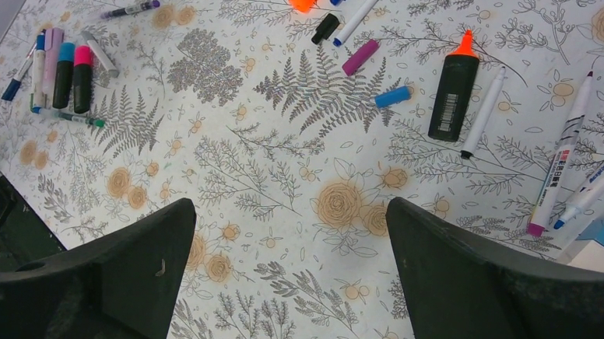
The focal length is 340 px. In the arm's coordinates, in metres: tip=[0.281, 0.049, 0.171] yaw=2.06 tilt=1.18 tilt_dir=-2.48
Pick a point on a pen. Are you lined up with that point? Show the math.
Pen: pixel (539, 220)
Where the gripper would land if lowered straight down: (364, 231)
Gap right in the image ~ 0.130 m
Gap up in the image ~ 0.003 m
Image right, in the arm's axes = (cos(yaw), sin(yaw)) = (cos(2.06), sin(2.06)) = (-0.470, 0.883)
Image up, in the arm's axes = (-sin(yaw), cos(yaw)) = (-0.883, -0.470)
Move = gap right * image right + gap up * image up = 0.130 * (-0.470, 0.883) + 0.003 * (-0.883, -0.470) = (-0.064, 0.113) m
Target = tip + move = (0.281, 0.049) + (-0.064, 0.113) = (0.217, 0.162) m
Distance to move = sqrt((-0.064)**2 + 0.113**2) = 0.130 m
Lined up (within 0.02 m)? 0.130 >= 0.02, so no
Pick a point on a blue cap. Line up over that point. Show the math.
Blue cap: pixel (397, 96)
Where the gripper would land if lowered straight down: (364, 231)
Gap right in the image ~ 0.039 m
Gap up in the image ~ 0.120 m
Image right, in the arm's axes = (cos(yaw), sin(yaw)) = (cos(2.06), sin(2.06)) = (-0.470, 0.883)
Image up, in the arm's axes = (-sin(yaw), cos(yaw)) = (-0.883, -0.470)
Move = gap right * image right + gap up * image up = 0.039 * (-0.470, 0.883) + 0.120 * (-0.883, -0.470) = (-0.124, -0.022) m
Target = tip + move = (0.281, 0.049) + (-0.124, -0.022) = (0.157, 0.027) m
Distance to move = sqrt((-0.124)**2 + (-0.022)**2) = 0.126 m
Lined up before the move (within 0.02 m)? 0.126 >= 0.02, so no
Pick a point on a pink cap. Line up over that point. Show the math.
Pink cap: pixel (363, 54)
Where the gripper would land if lowered straight down: (364, 231)
Gap right in the image ~ 0.011 m
Gap up in the image ~ 0.169 m
Image right, in the arm's axes = (cos(yaw), sin(yaw)) = (cos(2.06), sin(2.06)) = (-0.470, 0.883)
Image up, in the arm's axes = (-sin(yaw), cos(yaw)) = (-0.883, -0.470)
Move = gap right * image right + gap up * image up = 0.011 * (-0.470, 0.883) + 0.169 * (-0.883, -0.470) = (-0.154, -0.070) m
Target = tip + move = (0.281, 0.049) + (-0.154, -0.070) = (0.127, -0.021) m
Distance to move = sqrt((-0.154)**2 + (-0.070)**2) = 0.169 m
Lined up before the move (within 0.02 m)? 0.169 >= 0.02, so no
